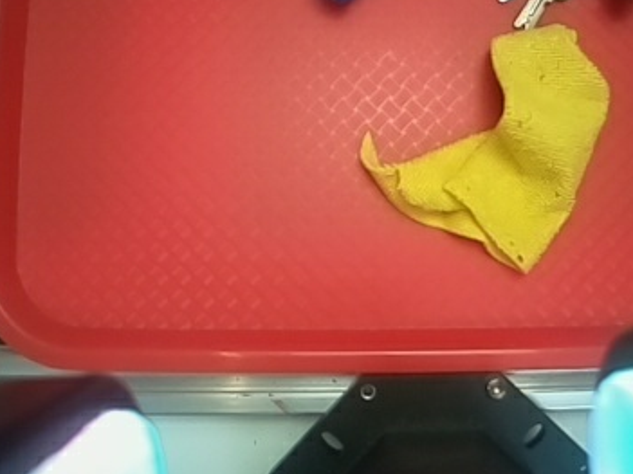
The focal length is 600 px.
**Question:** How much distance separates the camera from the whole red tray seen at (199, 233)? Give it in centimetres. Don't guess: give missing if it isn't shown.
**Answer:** about 30.1 centimetres

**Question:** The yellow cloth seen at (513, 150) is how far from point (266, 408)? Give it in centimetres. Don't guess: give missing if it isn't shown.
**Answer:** about 17.1 centimetres

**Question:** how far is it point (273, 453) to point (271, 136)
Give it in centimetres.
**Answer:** about 15.6 centimetres

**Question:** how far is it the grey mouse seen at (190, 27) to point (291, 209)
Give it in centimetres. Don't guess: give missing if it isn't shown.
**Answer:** missing

